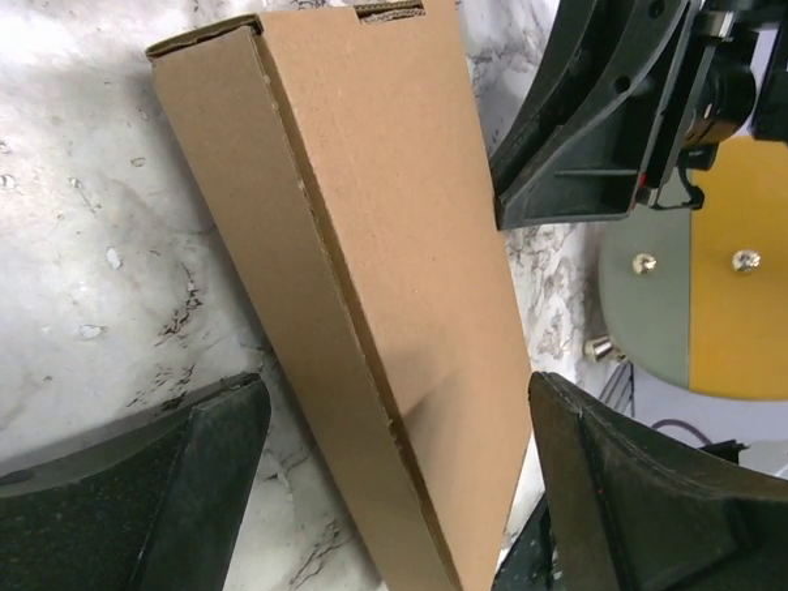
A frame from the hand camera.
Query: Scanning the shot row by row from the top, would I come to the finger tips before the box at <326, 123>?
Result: No.
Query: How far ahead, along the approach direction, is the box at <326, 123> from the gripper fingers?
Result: 2.6 cm.
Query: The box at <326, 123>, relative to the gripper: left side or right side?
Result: Left.
